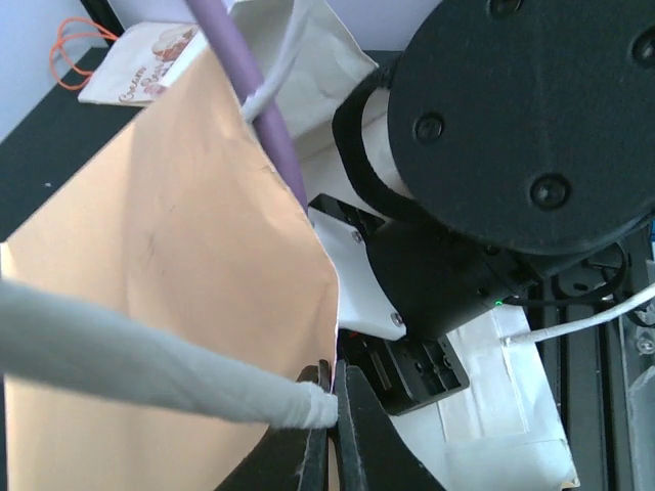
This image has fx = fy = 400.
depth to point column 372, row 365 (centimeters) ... 15.4
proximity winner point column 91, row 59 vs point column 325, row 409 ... point column 325, row 409
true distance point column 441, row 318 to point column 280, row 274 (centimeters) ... 7.2
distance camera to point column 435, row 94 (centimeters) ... 8.1
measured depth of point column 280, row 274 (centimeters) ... 12.2
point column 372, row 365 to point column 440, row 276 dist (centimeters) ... 4.3
